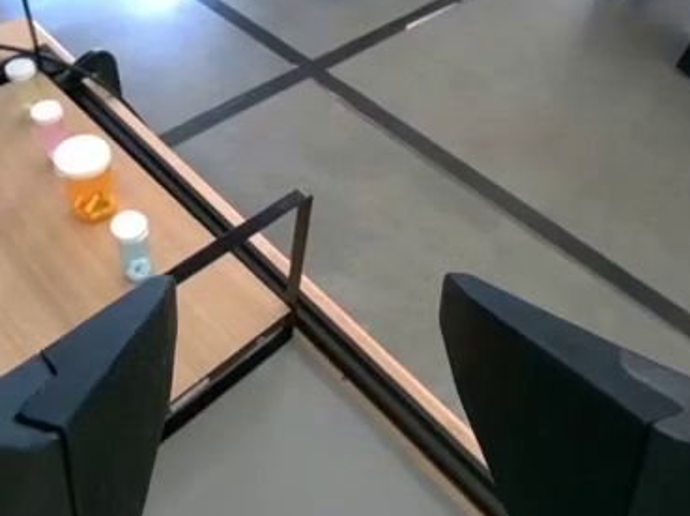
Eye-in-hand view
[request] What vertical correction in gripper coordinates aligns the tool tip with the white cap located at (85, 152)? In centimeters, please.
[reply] 7.5 centimetres down
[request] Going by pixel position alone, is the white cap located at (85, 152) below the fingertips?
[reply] no
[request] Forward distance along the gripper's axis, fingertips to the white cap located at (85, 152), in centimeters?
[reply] 38.3 centimetres
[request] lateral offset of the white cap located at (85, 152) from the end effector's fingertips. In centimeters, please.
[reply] 15.9 centimetres to the left
